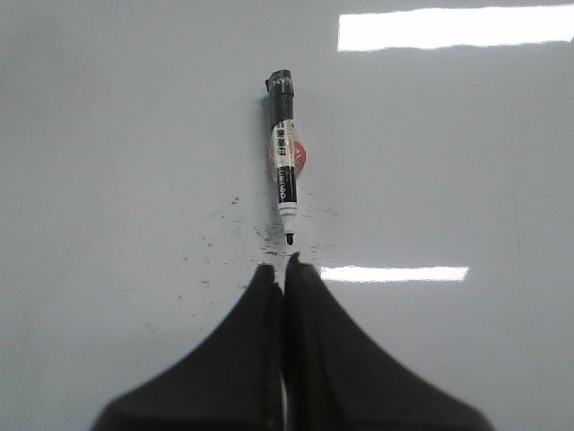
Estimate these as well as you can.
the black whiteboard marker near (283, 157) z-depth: 33.1 cm
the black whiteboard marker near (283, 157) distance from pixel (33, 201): 20.2 cm
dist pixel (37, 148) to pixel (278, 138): 19.8 cm
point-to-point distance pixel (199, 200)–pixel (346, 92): 15.1 cm
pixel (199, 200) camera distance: 35.0 cm
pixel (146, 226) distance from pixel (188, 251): 3.9 cm
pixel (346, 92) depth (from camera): 36.9 cm
